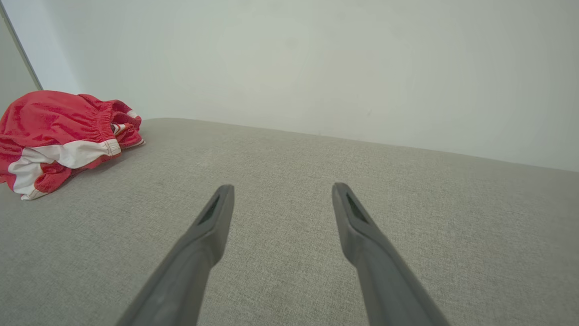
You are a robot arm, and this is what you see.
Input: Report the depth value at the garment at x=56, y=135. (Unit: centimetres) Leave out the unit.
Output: 33.8
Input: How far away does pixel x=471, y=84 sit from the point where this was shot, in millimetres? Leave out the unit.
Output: 487
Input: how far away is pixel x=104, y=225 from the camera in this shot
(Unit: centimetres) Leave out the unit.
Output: 26.7
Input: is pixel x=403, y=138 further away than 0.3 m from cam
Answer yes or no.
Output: Yes
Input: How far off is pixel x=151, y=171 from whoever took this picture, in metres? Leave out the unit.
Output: 0.355
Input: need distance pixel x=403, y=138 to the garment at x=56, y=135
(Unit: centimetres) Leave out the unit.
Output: 65.2
